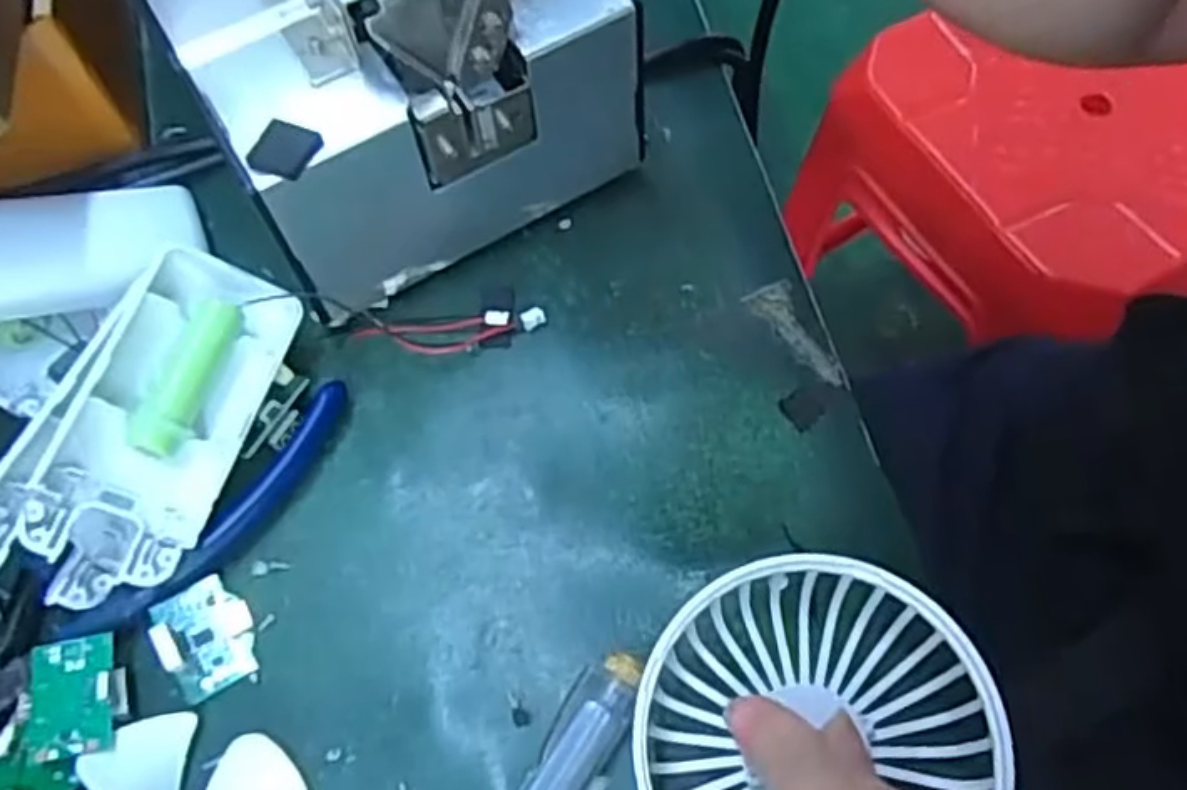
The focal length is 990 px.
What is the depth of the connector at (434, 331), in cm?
32.9
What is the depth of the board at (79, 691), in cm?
26.2
